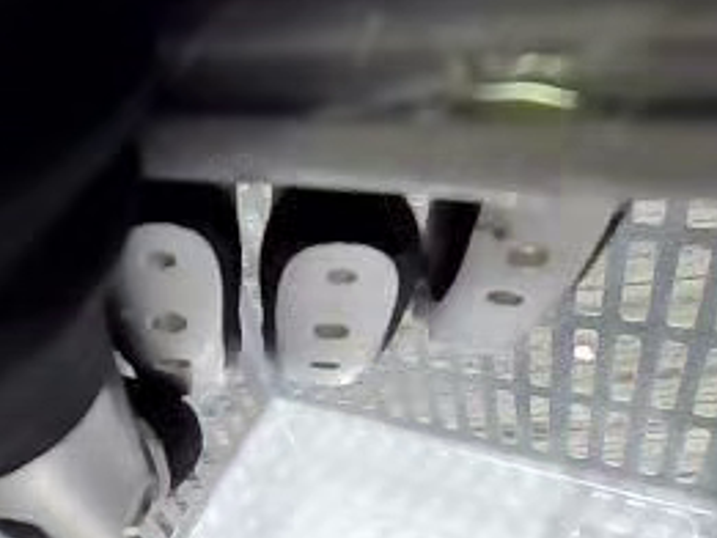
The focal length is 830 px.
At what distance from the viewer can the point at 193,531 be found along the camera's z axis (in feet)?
1.188

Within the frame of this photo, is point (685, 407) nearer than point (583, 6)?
No

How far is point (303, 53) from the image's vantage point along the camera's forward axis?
70 mm

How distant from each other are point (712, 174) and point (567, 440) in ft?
0.962

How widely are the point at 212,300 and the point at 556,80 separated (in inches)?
1.77

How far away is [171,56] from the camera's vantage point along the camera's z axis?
0.229 ft

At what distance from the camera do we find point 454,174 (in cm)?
7.0

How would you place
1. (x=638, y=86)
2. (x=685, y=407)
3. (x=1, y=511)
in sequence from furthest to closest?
(x=685, y=407) → (x=1, y=511) → (x=638, y=86)

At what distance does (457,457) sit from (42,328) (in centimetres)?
31.6

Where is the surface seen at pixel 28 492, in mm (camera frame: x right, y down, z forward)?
(-36, 25, 86)

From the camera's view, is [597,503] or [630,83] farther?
[597,503]

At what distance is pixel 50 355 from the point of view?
7.3 cm

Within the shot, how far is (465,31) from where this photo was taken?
6.7 centimetres

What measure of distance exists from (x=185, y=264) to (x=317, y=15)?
0.032 metres

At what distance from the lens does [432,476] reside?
36.5cm

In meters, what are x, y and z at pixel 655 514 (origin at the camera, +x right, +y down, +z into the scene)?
(0.117, 0.100, 0.351)

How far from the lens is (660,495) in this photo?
352 mm

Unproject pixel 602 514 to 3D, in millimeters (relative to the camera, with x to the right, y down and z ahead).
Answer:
(98, 101, 351)

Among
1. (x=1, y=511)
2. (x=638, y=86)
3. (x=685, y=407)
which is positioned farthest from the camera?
(x=685, y=407)

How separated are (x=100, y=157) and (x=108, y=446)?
38 mm

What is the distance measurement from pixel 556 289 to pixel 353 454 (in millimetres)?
296

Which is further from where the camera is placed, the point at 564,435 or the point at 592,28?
the point at 564,435

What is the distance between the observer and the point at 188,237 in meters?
0.087
